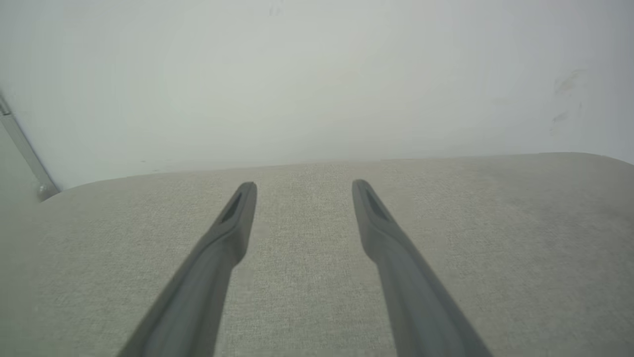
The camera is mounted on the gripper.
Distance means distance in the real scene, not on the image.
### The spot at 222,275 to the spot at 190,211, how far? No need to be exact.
about 283 mm

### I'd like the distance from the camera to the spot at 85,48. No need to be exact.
about 503 mm

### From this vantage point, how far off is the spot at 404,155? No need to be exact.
about 659 mm

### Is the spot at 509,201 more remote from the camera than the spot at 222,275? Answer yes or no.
yes

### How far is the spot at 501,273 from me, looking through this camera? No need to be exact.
about 219 mm

